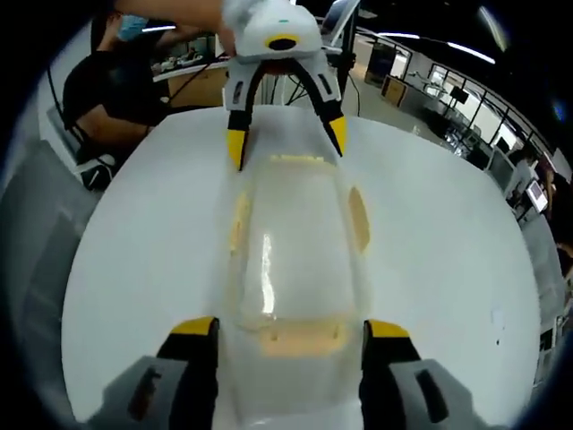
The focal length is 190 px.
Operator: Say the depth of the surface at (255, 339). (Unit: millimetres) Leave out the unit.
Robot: 117
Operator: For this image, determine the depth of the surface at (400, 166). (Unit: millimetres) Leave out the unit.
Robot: 262
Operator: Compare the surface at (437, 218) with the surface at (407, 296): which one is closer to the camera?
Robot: surface at (407, 296)
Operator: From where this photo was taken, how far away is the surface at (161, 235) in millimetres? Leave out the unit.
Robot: 154
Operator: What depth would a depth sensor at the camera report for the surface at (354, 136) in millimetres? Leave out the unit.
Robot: 293
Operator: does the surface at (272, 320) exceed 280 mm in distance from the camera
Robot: No
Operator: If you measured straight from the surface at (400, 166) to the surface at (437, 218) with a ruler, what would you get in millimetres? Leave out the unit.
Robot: 109
